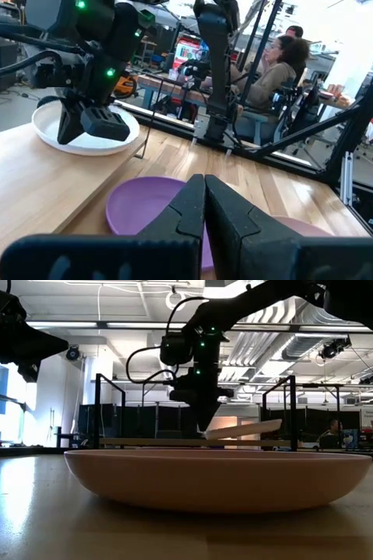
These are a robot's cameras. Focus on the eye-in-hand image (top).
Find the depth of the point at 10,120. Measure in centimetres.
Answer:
Around 244.2 cm
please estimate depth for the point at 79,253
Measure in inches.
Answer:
Around 1.3 in
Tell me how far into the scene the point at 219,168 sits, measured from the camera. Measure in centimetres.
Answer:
Around 63.5 cm
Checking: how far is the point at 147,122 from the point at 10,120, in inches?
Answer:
Around 91.3 in
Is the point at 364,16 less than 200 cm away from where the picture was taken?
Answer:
No
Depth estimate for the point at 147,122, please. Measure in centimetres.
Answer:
Around 78.5 cm
